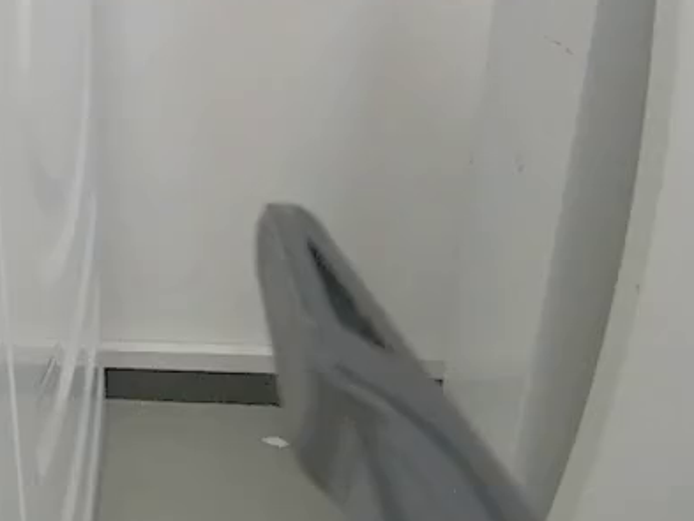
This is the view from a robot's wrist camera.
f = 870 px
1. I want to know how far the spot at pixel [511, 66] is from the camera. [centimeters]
From the lens, the spot at pixel [511, 66] is about 59.9 centimeters away.
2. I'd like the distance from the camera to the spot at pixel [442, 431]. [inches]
The spot at pixel [442, 431] has a depth from the camera of 3.4 inches.
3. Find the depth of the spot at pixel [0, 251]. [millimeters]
The camera is separated from the spot at pixel [0, 251] by 323 millimeters.
